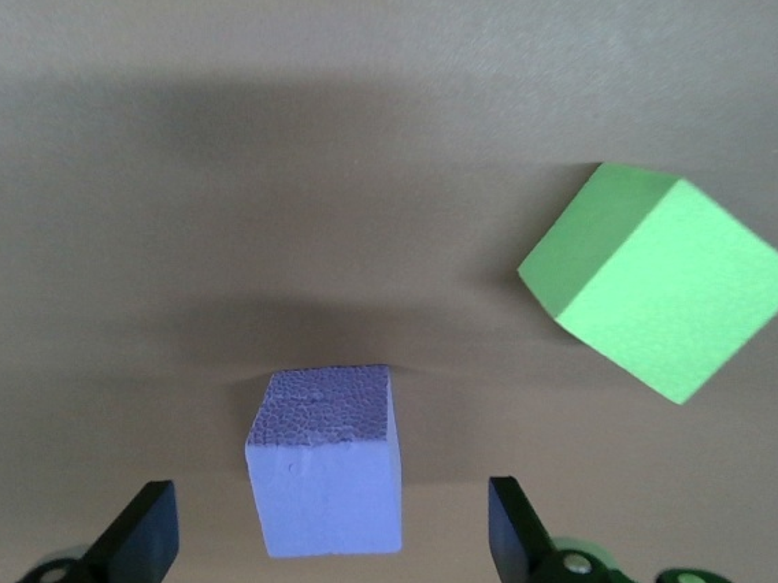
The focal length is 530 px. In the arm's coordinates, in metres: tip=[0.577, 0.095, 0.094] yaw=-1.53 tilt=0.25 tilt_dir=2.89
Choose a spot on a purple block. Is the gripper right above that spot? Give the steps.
Purple block: pixel (328, 461)
Where the gripper would land: (359, 345)
Error right in the image ≈ -0.008 m
Error up in the image ≈ -0.022 m
Image right, in the arm's axes = (cos(yaw), sin(yaw)) = (cos(-1.53), sin(-1.53)) = (0.041, -0.999)
Image up, in the arm's axes = (-sin(yaw), cos(yaw)) = (0.999, 0.041)
Move = error right × image right + error up × image up = -0.008 × (0.041, -0.999) + (-0.022) × (0.999, 0.041) = (-0.022, 0.007) m
New position = tip + move = (0.577, 0.095) + (-0.022, 0.007) = (0.555, 0.102) m
Distance to move = √((-0.022)² + 0.007²) = 0.023 m
Lined up (within 0.02 m)? 0.023 ≥ 0.02, so no
